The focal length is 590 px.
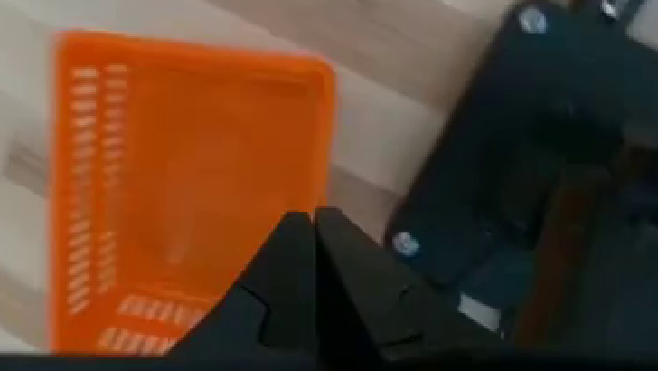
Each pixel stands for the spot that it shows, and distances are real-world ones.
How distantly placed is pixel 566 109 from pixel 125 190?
20.3 centimetres

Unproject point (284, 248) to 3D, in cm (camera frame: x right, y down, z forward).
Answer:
(-0.7, 0.9, 8.6)

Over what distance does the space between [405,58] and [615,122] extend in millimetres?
86

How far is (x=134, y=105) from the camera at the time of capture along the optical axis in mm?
274

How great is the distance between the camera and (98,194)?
0.268m

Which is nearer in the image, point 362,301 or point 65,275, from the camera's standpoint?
point 362,301

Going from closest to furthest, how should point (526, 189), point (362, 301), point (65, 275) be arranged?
point (362, 301) < point (526, 189) < point (65, 275)

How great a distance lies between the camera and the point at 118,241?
292 mm

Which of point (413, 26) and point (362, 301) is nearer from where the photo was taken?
point (362, 301)

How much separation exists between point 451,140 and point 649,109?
0.074 meters

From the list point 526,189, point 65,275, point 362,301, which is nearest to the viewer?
point 362,301

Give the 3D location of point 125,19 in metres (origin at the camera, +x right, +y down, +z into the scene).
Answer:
(-0.097, -0.080, 0.265)

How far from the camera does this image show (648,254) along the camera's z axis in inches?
5.16

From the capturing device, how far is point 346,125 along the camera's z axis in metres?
0.277

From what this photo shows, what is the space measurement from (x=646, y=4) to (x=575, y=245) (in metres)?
0.143

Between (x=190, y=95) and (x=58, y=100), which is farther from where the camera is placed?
(x=190, y=95)

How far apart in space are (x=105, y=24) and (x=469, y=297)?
0.691 ft

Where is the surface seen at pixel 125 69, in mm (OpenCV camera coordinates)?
(-95, -54, 261)

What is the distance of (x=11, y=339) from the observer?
1.095 feet

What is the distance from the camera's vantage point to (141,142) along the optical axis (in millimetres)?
281

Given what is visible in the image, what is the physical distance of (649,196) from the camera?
0.132 metres

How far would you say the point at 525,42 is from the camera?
0.776 feet

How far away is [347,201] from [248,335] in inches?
9.03
